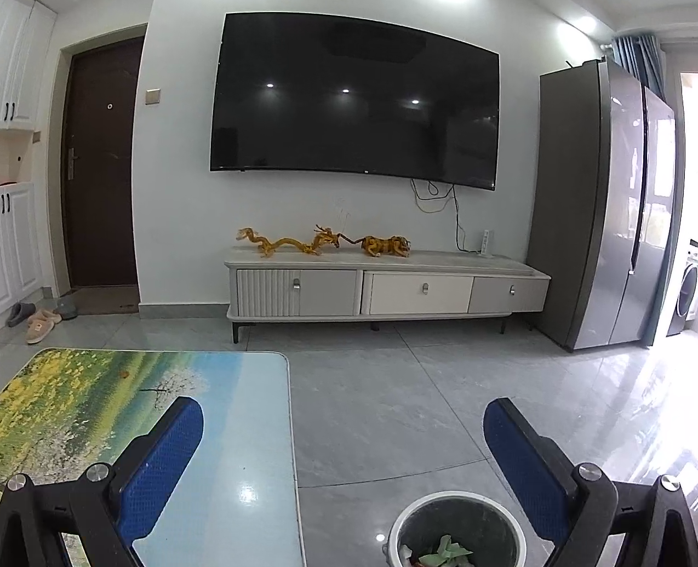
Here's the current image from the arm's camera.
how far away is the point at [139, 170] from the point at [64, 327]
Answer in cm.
The 3D distance between the point at [64, 327] and the point at [139, 170] comes to 105.9 centimetres.
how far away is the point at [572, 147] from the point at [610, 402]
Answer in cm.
The 3D distance between the point at [610, 402] and the point at [572, 147] comes to 143.6 centimetres.
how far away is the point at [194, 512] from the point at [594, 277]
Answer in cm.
The 3D distance between the point at [594, 277] and the point at [194, 512] comes to 197.6 centimetres.
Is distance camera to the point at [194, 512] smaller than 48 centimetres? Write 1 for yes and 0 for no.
1
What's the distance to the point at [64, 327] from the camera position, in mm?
The range from the camera to the point at [64, 327] is 1497 millimetres.
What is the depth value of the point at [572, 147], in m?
The camera sees the point at [572, 147] at a depth of 1.567 metres.
